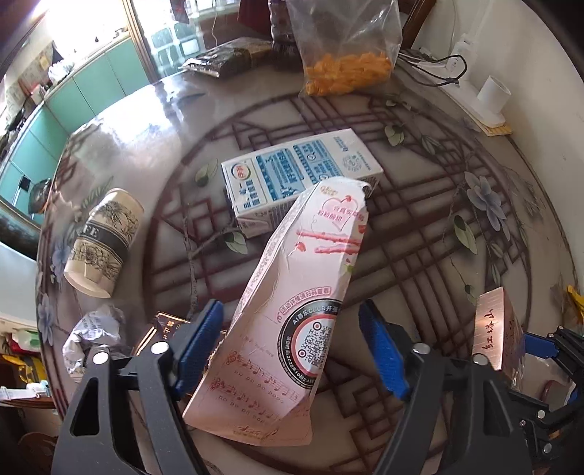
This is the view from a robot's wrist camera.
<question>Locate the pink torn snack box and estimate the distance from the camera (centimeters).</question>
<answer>292,311, 9.6 cm</answer>
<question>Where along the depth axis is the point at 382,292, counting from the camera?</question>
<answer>approx. 15.7 cm</answer>
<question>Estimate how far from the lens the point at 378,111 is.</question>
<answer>approx. 23.3 cm</answer>
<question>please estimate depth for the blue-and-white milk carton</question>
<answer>approx. 14.7 cm</answer>
